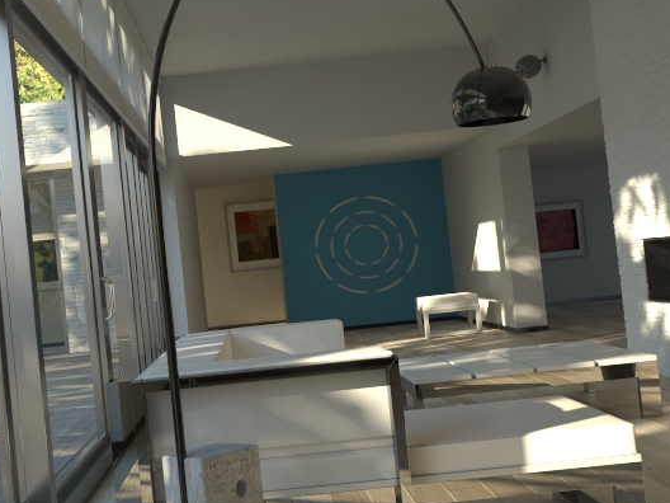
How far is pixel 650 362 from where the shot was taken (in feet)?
19.0

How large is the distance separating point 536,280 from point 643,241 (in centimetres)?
452

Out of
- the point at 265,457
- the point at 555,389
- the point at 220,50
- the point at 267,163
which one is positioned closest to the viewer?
the point at 265,457

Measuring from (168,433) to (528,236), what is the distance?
9.09 m

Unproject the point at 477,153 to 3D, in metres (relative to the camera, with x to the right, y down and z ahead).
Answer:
(1.62, -1.13, 13.00)

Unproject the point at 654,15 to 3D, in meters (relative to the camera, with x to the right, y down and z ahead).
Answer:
(1.90, -1.41, 6.87)

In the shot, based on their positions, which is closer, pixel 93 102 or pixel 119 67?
pixel 93 102

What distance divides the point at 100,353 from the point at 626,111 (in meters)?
3.82

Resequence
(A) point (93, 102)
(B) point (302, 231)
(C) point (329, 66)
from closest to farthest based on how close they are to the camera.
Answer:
(A) point (93, 102) → (C) point (329, 66) → (B) point (302, 231)

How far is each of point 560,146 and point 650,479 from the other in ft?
28.4

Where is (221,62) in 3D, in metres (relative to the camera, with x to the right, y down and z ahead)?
(-1.15, -1.91, 11.30)

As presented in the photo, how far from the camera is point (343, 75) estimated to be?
468 inches

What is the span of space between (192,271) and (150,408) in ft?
34.2

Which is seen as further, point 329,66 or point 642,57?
point 329,66

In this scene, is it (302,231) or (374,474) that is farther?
(302,231)

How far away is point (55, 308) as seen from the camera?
4741 mm

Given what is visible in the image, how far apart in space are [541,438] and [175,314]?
28.3 feet

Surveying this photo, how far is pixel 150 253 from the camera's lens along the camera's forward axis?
11.6 metres

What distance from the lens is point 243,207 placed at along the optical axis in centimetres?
1903

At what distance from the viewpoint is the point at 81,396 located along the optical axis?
5218mm

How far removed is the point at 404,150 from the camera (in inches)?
542

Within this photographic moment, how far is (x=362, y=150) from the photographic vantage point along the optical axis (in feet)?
43.3

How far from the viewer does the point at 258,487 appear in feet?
9.57
